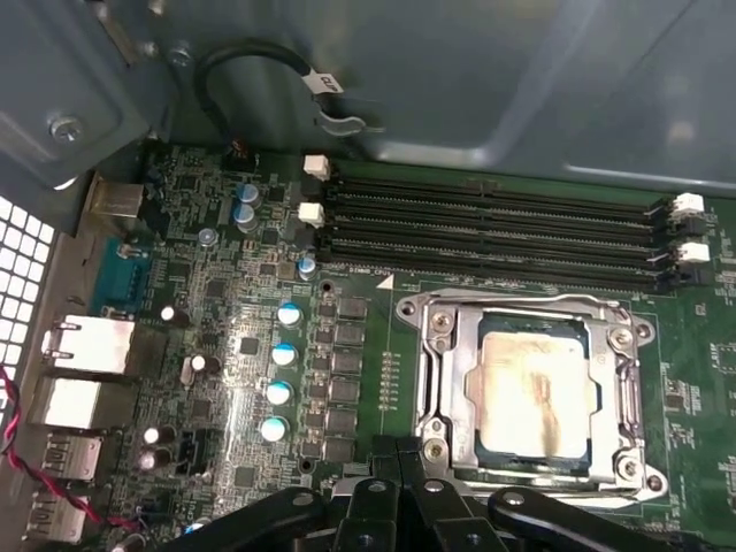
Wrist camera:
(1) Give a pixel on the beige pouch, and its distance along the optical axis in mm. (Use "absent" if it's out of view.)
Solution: absent
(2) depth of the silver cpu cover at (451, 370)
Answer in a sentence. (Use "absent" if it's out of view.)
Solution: The silver cpu cover at (451, 370) sits 167 millimetres from the camera.
